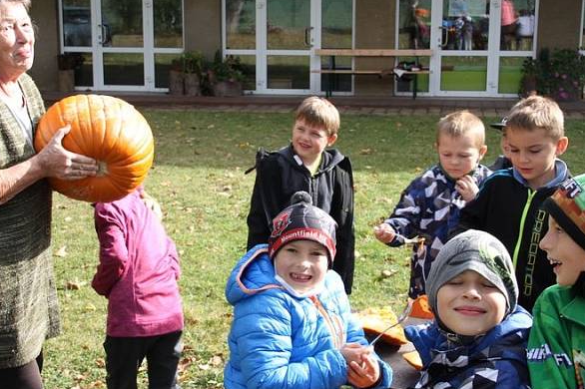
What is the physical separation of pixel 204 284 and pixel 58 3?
1500cm

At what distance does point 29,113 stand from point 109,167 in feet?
1.26

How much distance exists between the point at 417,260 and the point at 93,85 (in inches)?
644

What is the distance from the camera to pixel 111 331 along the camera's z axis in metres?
3.56

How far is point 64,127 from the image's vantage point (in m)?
3.01

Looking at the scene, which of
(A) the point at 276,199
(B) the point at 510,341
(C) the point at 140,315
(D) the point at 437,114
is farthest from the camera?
(D) the point at 437,114

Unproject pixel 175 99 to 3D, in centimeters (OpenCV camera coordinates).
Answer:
(-268, -218, 1774)

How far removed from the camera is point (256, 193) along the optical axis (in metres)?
4.47

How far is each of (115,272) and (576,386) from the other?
80.9 inches

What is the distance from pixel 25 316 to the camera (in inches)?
118

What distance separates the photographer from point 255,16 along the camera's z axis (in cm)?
1888

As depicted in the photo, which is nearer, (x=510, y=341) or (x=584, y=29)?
(x=510, y=341)

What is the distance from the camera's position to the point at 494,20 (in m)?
18.1

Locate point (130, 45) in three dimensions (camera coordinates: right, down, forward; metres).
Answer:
(-4.07, -3.74, 19.47)

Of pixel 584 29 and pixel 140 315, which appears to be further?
pixel 584 29

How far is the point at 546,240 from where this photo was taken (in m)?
2.39

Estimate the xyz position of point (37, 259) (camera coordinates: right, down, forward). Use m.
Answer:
(-1.01, 0.26, 3.07)

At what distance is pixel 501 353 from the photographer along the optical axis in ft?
7.96

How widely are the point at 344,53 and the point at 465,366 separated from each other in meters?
16.1

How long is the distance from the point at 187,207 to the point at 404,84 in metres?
11.1

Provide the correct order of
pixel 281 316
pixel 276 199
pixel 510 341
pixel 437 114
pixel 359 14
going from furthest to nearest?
1. pixel 359 14
2. pixel 437 114
3. pixel 276 199
4. pixel 281 316
5. pixel 510 341

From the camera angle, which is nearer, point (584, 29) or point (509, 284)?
point (509, 284)

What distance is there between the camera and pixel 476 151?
4.30m
